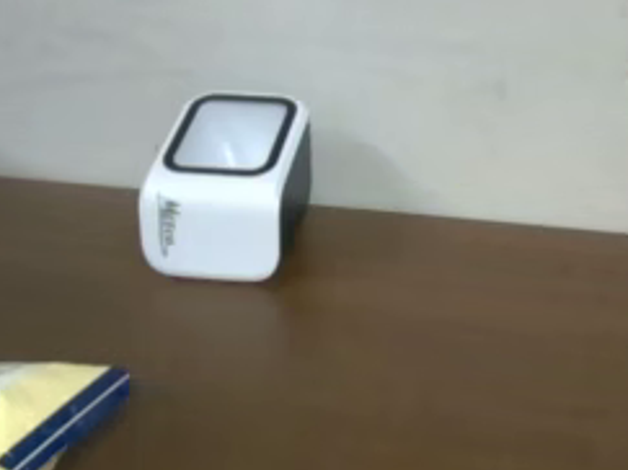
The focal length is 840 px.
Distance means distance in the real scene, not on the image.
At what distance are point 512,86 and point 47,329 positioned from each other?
338 mm

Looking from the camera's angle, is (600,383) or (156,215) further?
(156,215)

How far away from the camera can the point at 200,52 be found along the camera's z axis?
25.52 inches

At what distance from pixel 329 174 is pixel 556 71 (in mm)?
188

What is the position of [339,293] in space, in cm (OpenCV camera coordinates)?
(1.8, 3.7, 53.2)

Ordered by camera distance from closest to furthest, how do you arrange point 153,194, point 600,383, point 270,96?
1. point 600,383
2. point 153,194
3. point 270,96

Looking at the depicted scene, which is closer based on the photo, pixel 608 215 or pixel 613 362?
pixel 613 362

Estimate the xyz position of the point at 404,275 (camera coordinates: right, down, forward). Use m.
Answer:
(0.061, 0.027, 0.551)

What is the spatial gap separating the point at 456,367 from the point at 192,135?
0.25 meters

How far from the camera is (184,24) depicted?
0.64m

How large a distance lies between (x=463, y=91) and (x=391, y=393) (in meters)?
0.26

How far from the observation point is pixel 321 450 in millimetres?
389

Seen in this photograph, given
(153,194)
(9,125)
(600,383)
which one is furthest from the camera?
(9,125)

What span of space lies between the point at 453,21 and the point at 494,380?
265 millimetres

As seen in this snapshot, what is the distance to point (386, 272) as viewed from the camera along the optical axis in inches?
21.74

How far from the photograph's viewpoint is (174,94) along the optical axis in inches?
26.31

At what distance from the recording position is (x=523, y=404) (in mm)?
412

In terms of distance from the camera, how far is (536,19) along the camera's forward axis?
0.56 meters

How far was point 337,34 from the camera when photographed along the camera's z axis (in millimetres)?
608

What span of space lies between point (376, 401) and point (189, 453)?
3.68 inches

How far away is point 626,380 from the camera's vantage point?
0.42 m

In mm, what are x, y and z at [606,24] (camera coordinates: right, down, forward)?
(193, -139, 544)

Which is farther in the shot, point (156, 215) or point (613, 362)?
point (156, 215)
